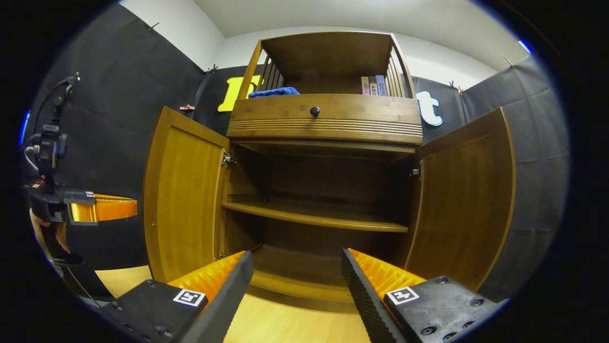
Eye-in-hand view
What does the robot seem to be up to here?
Possibly opening or closing a cabinet
distance from camera to the dark round knob at pixel (x=315, y=111), in inches?
18.6
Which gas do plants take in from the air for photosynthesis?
Carbon dioxide
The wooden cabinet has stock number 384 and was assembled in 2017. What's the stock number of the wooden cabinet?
The wooden cabinet's stock number is 384.
Need depth of point (x=429, y=179) from the camera. I need it in inches.
13.2
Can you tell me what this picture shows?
A fisheye view past two gripper fingers shows an open wooden cabinet with empty shelves, a drawer with a dark knob, and a blue cloth and some small books or boxes on top, against dark-covered walls.
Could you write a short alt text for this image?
A robot gripper faces a brown wooden cabinet with both of its doors standing open.
